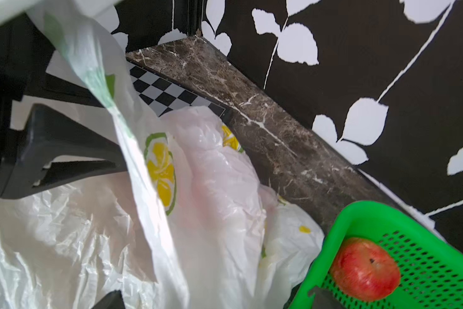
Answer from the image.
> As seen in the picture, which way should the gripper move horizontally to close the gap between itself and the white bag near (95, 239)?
left
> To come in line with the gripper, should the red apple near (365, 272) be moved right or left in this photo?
left
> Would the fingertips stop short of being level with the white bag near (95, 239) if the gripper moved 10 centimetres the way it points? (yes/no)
no
